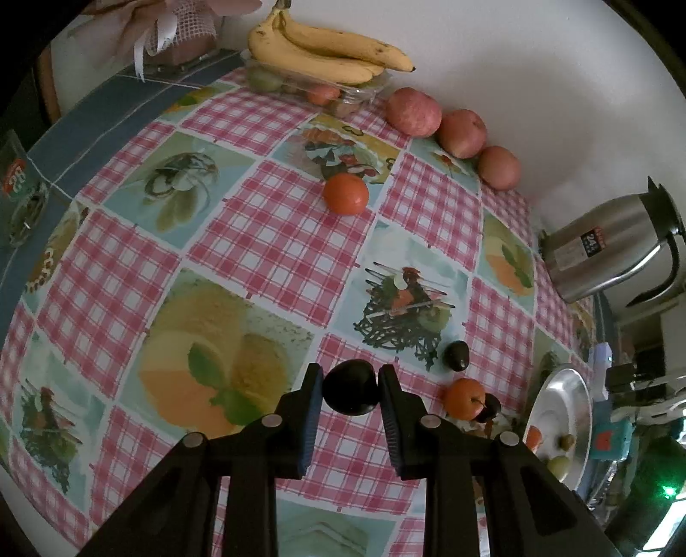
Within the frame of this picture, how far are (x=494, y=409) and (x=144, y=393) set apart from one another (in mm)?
277

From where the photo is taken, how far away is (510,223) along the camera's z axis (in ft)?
1.051

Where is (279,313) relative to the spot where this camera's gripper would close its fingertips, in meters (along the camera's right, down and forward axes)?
(-0.048, -0.026, 0.052)

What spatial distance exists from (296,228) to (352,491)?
21.1cm

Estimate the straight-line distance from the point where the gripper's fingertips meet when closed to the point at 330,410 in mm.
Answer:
61

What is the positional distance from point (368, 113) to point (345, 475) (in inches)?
16.19

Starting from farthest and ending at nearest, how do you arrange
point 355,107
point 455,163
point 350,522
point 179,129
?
point 455,163, point 355,107, point 179,129, point 350,522

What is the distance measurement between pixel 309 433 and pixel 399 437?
0.095ft

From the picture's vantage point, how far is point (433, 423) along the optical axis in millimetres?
73

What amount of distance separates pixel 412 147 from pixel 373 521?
40.8 cm

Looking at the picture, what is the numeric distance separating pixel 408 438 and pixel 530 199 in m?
0.497

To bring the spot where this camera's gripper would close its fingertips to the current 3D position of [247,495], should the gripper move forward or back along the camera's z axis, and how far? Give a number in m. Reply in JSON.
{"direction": "back", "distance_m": 0.084}

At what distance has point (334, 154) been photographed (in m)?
0.244

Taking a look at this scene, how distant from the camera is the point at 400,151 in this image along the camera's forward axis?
0.282m

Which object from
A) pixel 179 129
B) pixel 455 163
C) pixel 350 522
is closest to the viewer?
pixel 350 522

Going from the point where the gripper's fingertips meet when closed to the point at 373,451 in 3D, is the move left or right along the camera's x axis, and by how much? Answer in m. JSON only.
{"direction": "right", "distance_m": 0.020}

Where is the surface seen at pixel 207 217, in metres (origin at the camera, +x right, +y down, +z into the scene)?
(-0.113, -0.068, 0.184)

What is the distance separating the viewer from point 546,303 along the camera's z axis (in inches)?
11.73

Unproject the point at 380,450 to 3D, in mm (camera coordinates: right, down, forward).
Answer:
(25, 113, 176)

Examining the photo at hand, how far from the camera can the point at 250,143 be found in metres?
0.217

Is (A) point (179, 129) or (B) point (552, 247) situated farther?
(B) point (552, 247)

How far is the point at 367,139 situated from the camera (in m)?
0.270

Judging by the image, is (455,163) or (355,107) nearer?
(355,107)

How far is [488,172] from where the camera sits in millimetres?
312

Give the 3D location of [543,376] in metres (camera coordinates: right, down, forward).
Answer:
(0.249, 0.096, 0.258)

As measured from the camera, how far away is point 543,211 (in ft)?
1.248
